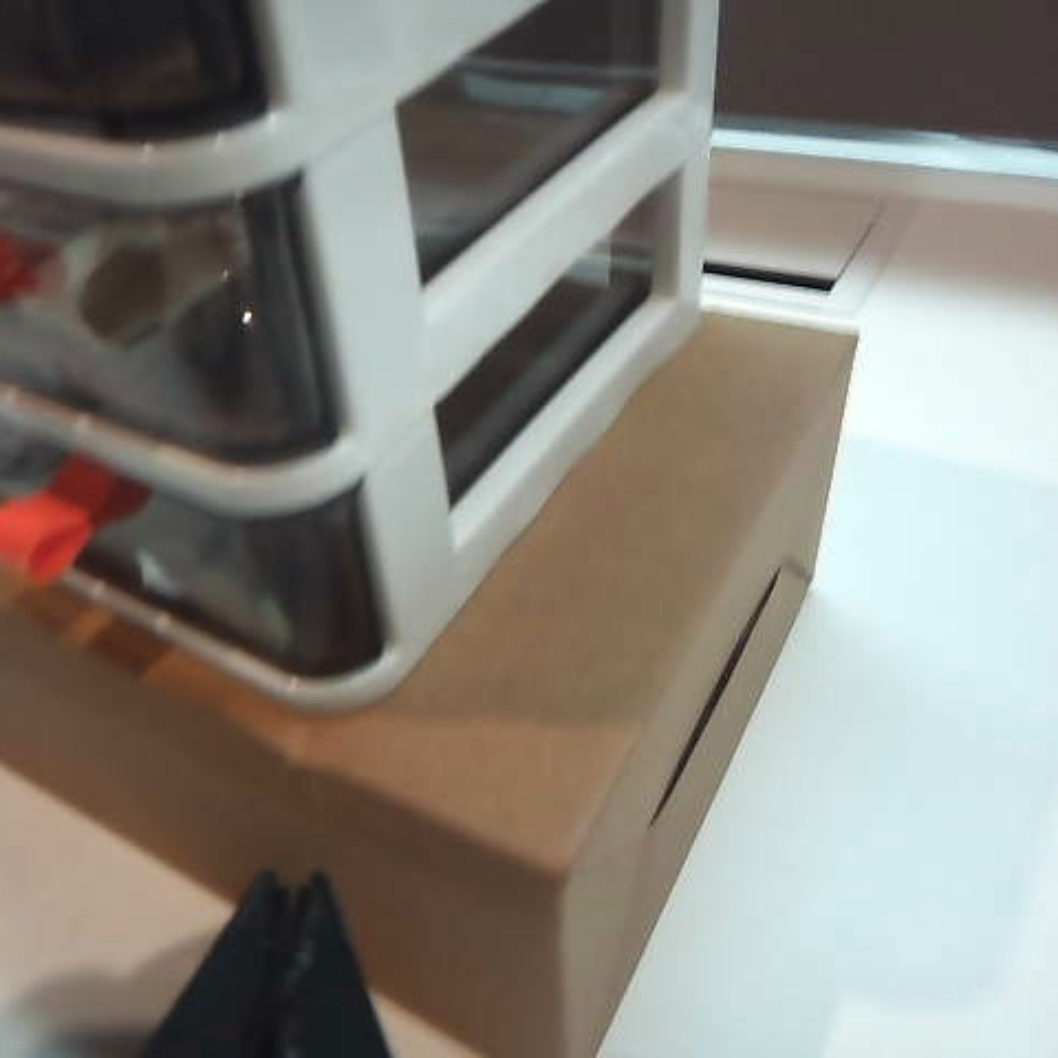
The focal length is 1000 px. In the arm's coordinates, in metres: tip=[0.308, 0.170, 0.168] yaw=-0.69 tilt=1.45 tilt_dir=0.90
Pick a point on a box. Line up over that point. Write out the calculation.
Box: at (596, 728)
Spot straight below the gripper: below the image
Gap right in the image ≈ 0.038 m
Gap up in the image ≈ 0.065 m
Image right, in the arm's axes = (cos(yaw), sin(yaw)) = (cos(-0.69), sin(-0.69)) = (0.771, -0.637)
Image up, in the arm's axes = (-sin(yaw), cos(yaw)) = (0.637, 0.771)
Move = gap right × image right + gap up × image up = 0.038 × (0.771, -0.637) + 0.065 × (0.637, 0.771) = (0.071, 0.026) m
New position = tip + move = (0.308, 0.170) + (0.071, 0.026) = (0.379, 0.196) m
Length of the move = √(0.071² + 0.026²) = 0.076 m
Already lined up (within 0.02 m)? 0.076 ≥ 0.02, so no
